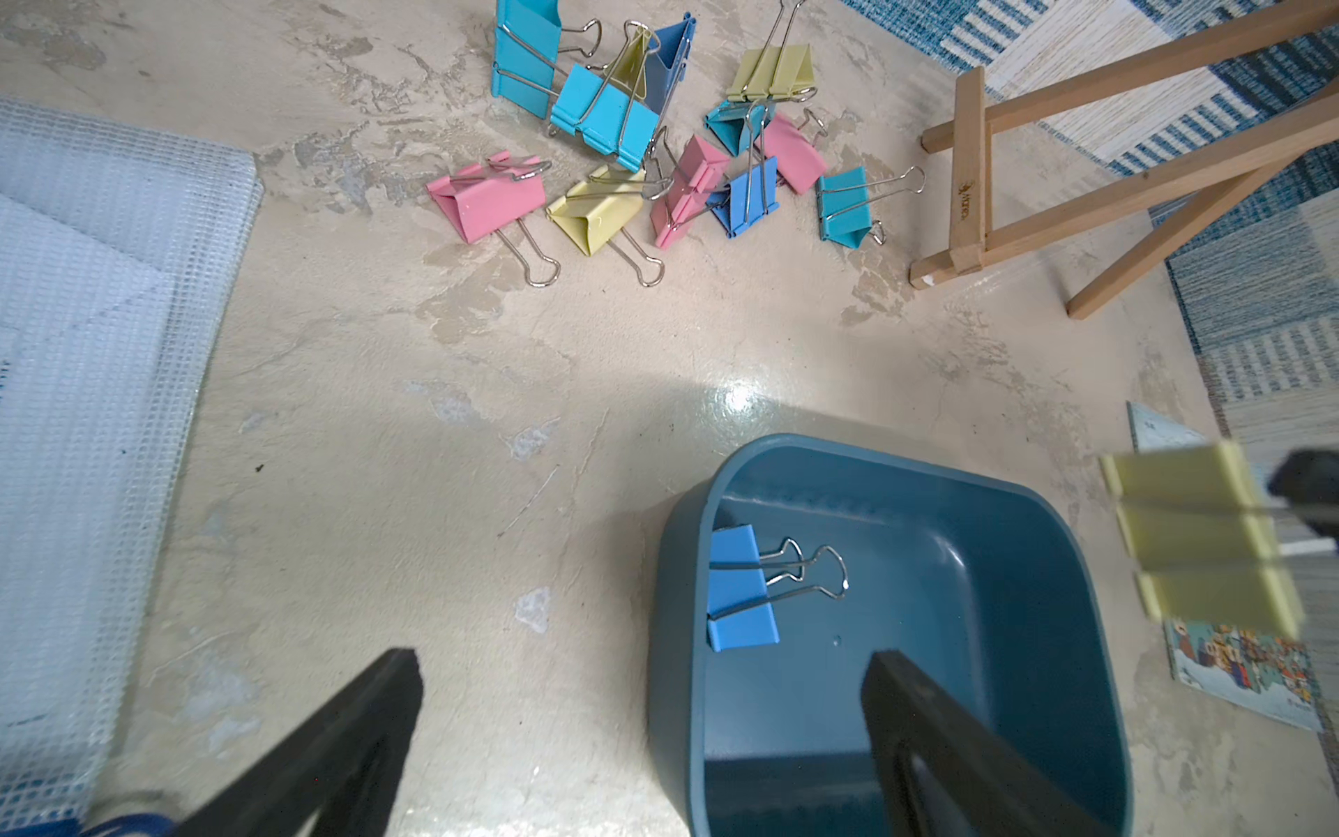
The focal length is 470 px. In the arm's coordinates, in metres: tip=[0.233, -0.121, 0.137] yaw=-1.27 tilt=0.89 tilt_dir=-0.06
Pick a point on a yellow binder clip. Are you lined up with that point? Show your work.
Yellow binder clip: pixel (774, 74)
Going straight down, the gripper lands at: (533, 627)
Offset right in the picture: about 0.124 m
Offset up in the picture: about 0.316 m
Picture right, in the arm's axes = (cos(yaw), sin(yaw)) = (cos(-1.27), sin(-1.27)) = (0.296, -0.955)
Picture up, in the arm's axes = (-sin(yaw), cos(yaw)) = (0.955, 0.296)
Move = offset right * picture right + offset up * picture up = 0.124 * (0.296, -0.955) + 0.316 * (0.955, 0.296) = (0.338, -0.025) m
Goal = tip + move = (0.233, -0.121) + (0.338, -0.025) = (0.571, -0.146) m
Distance to move = sqrt(0.338^2 + (-0.025)^2) = 0.339 m
Lined up (within 0.02 m)? 0.339 >= 0.02, so no
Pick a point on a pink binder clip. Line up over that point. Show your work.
Pink binder clip: pixel (783, 144)
Going straight down, the gripper lands at: (533, 627)
Offset right in the picture: about 0.143 m
Offset up in the picture: about 0.285 m
Picture right, in the arm's axes = (cos(yaw), sin(yaw)) = (cos(-1.27), sin(-1.27)) = (0.296, -0.955)
Picture up, in the arm's axes = (-sin(yaw), cos(yaw)) = (0.955, 0.296)
Move = offset right * picture right + offset up * picture up = 0.143 * (0.296, -0.955) + 0.285 * (0.955, 0.296) = (0.315, -0.052) m
Goal = tip + move = (0.233, -0.121) + (0.315, -0.052) = (0.548, -0.173) m
Distance to move = sqrt(0.315^2 + (-0.052)^2) = 0.319 m
Lined up before moving (within 0.02 m)? 0.319 >= 0.02, so no
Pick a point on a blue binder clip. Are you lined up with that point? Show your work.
Blue binder clip: pixel (844, 190)
Going straight down, the gripper lands at: (533, 627)
Offset right in the picture: about 0.198 m
Offset up in the picture: about 0.270 m
Picture right, in the arm's axes = (cos(yaw), sin(yaw)) = (cos(-1.27), sin(-1.27)) = (0.296, -0.955)
Picture up, in the arm's axes = (-sin(yaw), cos(yaw)) = (0.955, 0.296)
Move = offset right * picture right + offset up * picture up = 0.198 * (0.296, -0.955) + 0.270 * (0.955, 0.296) = (0.316, -0.109) m
Goal = tip + move = (0.233, -0.121) + (0.316, -0.109) = (0.549, -0.230) m
Distance to move = sqrt(0.316^2 + (-0.109)^2) = 0.334 m
Lined up (within 0.02 m)? 0.334 >= 0.02, so no
